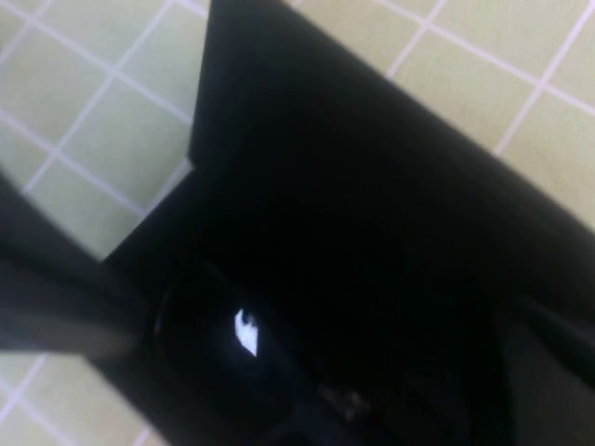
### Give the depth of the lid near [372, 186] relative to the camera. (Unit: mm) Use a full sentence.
The photo places the lid near [372, 186] at a depth of 208 mm.

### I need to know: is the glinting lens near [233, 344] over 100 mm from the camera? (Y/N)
Y

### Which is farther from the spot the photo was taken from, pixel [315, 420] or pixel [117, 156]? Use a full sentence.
Out of pixel [315, 420] and pixel [117, 156], the one further from the camera is pixel [117, 156].

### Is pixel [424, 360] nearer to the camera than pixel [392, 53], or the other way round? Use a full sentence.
The nearer to the camera, of pixel [392, 53] and pixel [424, 360], is pixel [424, 360].

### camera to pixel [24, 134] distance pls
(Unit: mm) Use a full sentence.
From where the picture was taken, pixel [24, 134] is about 254 mm away.

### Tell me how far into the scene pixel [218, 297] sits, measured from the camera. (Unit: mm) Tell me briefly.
The depth of pixel [218, 297] is 205 mm.

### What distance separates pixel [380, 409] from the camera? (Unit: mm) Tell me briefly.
The z-distance from the camera to pixel [380, 409] is 190 mm.

